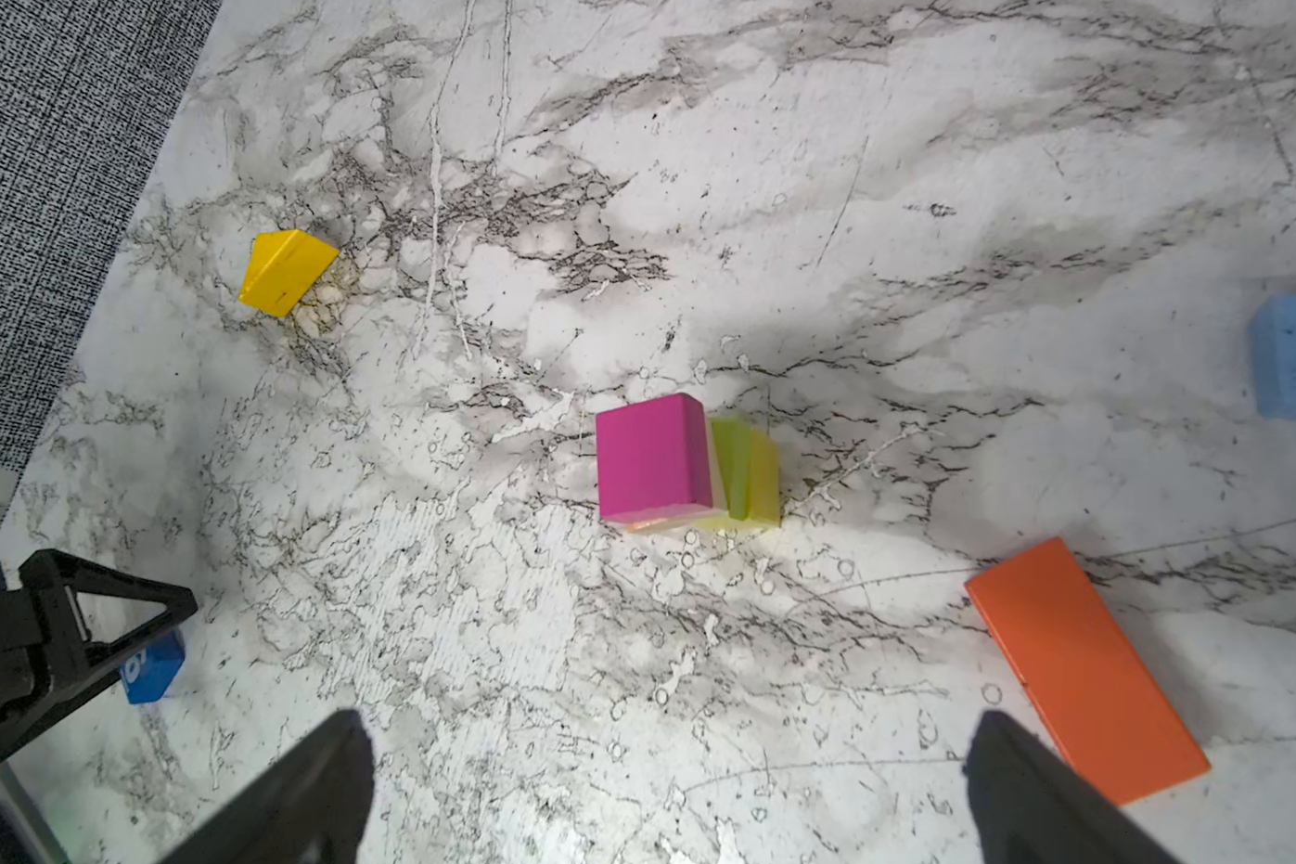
I need the width of the orange slab. Answer in millimeters. Digits only. Answer: 30
How long is the yellow wedge physically? Answer in millimeters. Digits only. Answer: 57
quick check: the orange slab or the yellow wedge closer to cam? Answer: orange slab
how far away is the magenta cube from the camera in this shot
Answer in millimeters. Digits only. Answer: 173
